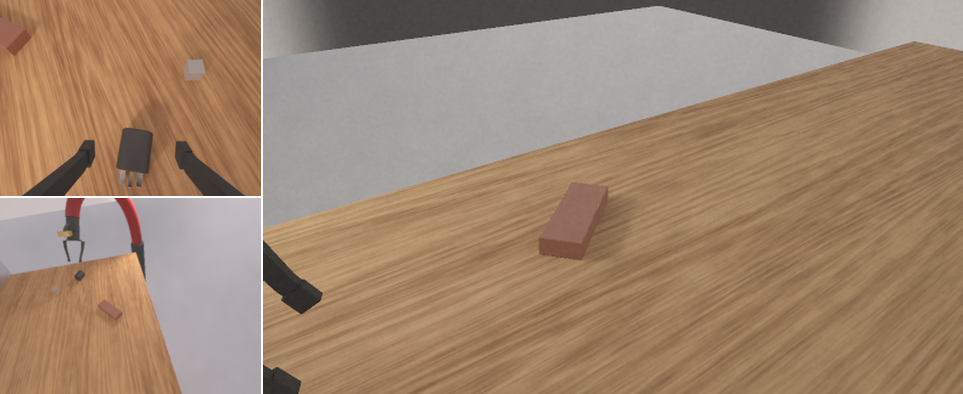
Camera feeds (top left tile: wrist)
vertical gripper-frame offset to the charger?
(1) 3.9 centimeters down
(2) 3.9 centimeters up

1

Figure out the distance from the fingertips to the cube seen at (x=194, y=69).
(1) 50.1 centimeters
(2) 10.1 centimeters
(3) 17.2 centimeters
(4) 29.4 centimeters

3

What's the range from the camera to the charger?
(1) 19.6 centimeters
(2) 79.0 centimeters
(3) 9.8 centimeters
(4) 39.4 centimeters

1

